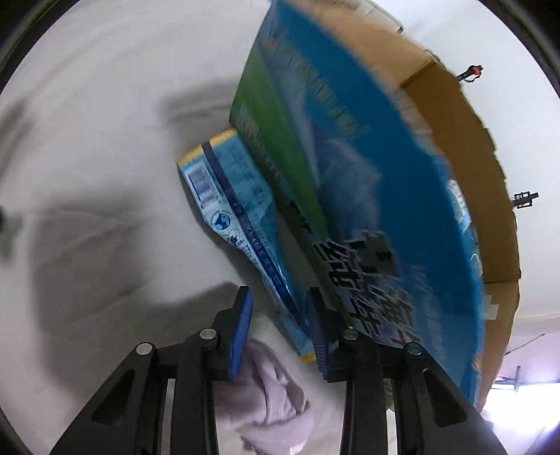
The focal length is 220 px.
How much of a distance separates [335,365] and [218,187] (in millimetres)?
92

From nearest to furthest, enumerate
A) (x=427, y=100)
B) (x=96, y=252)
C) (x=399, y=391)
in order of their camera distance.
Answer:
(x=399, y=391), (x=96, y=252), (x=427, y=100)

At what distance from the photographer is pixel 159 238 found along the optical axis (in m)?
0.09

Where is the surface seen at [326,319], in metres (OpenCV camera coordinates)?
(0.020, 0.035, 0.085)

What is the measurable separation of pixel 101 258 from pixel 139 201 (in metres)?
0.04

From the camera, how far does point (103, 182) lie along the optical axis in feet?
0.27

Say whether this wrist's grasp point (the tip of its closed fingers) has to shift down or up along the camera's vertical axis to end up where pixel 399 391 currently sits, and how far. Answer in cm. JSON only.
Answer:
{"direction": "down", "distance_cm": 1.7}

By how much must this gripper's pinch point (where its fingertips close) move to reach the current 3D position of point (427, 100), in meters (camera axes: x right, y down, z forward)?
(0.188, -0.210, 0.056)

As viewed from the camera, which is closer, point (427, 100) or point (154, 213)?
point (154, 213)

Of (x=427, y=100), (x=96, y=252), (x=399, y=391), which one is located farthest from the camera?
(x=427, y=100)

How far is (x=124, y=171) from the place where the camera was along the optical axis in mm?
87

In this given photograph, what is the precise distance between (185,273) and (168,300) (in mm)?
16

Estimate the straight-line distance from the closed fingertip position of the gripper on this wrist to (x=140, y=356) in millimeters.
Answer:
89

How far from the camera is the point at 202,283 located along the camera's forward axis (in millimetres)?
100

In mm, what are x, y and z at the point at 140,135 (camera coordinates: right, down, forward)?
(-78, -56, 93)

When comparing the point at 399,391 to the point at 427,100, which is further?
the point at 427,100

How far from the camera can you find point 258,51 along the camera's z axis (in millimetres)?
67

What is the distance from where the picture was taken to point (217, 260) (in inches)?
4.17

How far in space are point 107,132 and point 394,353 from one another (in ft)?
0.58

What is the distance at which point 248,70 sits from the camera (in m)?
0.08

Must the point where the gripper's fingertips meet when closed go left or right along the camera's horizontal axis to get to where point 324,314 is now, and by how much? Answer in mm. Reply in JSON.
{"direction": "right", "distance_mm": 19}

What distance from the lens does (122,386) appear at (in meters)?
0.04

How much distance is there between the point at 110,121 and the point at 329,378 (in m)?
0.17

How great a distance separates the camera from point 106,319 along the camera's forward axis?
7.5 cm

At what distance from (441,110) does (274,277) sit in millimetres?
279

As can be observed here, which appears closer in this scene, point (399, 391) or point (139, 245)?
point (399, 391)

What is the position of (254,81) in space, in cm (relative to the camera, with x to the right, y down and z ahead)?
(-1.1, -7.1, 8.0)
